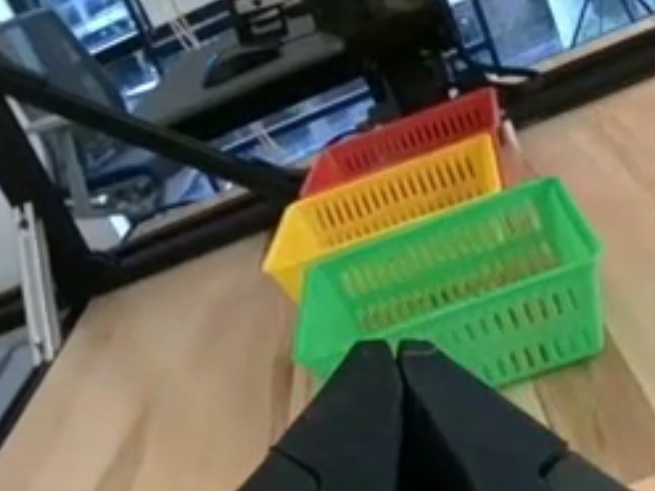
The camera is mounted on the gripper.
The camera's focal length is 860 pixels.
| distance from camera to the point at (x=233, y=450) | 47 cm. |
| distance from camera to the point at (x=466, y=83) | 76 cm. |
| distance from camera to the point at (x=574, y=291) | 39 cm. |
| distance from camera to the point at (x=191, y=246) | 79 cm. |
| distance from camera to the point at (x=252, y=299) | 65 cm. |
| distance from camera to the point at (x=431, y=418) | 8 cm. |
